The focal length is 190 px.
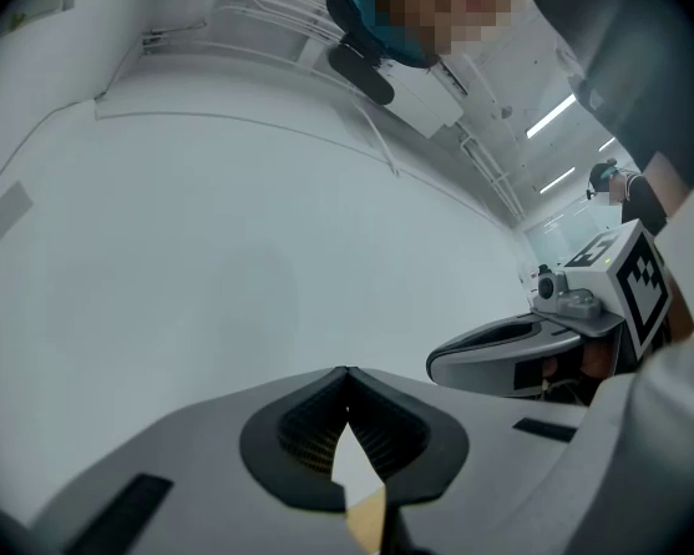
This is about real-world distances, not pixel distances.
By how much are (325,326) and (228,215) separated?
408mm

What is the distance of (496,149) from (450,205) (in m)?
2.840

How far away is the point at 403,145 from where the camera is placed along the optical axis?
174.3 centimetres

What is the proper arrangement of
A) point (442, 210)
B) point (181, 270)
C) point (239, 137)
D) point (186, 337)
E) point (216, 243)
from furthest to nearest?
point (442, 210) > point (239, 137) > point (216, 243) > point (181, 270) > point (186, 337)

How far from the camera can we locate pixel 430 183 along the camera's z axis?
145.7 centimetres

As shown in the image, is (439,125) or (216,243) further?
(439,125)

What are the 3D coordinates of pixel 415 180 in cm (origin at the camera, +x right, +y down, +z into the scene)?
(52.6, -74.4, 129.7)

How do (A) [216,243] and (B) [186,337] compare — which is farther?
(A) [216,243]

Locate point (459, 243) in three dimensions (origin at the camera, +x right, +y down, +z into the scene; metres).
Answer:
(0.806, -0.240, 1.226)

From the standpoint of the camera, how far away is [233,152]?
0.542 metres

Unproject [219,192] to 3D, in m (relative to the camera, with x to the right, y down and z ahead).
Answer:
(-0.376, -0.251, 0.464)

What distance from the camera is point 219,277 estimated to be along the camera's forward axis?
1.276ft

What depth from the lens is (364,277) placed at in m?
0.619

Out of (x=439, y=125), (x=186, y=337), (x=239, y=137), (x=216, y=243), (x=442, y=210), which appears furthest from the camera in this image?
(x=439, y=125)

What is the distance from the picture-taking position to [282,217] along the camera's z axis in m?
0.546

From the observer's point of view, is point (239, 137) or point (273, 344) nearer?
point (273, 344)

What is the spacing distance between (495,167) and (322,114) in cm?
271.8

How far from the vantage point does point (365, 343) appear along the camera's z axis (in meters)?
0.521

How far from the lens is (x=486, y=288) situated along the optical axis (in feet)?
3.930

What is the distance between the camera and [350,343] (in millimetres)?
496

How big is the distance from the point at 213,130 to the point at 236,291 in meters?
0.684

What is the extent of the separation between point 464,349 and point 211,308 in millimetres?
448

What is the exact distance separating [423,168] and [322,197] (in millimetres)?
1513
